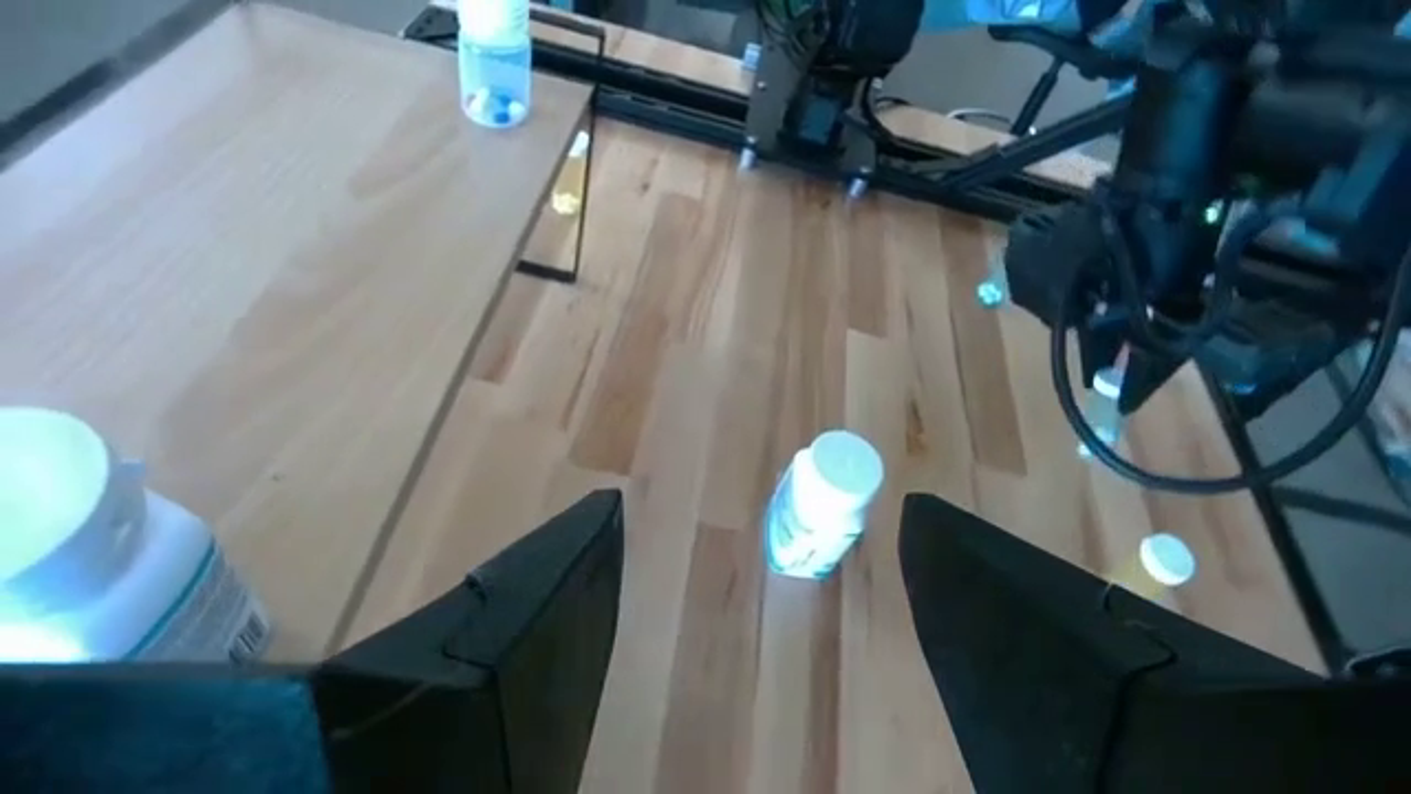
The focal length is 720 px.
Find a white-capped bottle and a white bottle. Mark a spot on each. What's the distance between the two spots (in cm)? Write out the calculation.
White-capped bottle: at (816, 517), depth ≈ 35.9 cm
White bottle: at (497, 76), depth ≈ 34.4 cm
Difference across the image ≈ 26.7 cm
Depth difference = 35.9 − 34.4 = 1.5 cm
Total distance = √(difference across the image² + depth difference²) = √(26.7² + 1.5²) = 26.7 cm
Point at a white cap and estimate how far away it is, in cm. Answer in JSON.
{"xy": [1169, 561], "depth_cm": 39.0}
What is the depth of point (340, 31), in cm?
39.2
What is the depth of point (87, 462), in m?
0.131
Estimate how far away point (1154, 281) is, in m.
0.352
